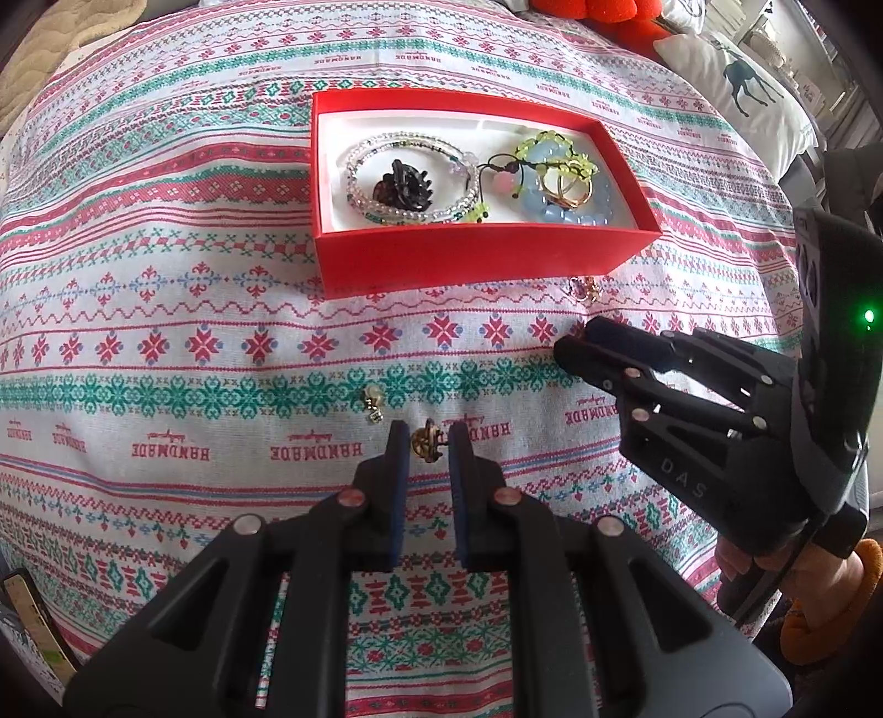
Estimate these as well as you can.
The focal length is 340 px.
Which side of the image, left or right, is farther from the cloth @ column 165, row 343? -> right
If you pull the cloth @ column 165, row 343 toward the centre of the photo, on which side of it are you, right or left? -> right
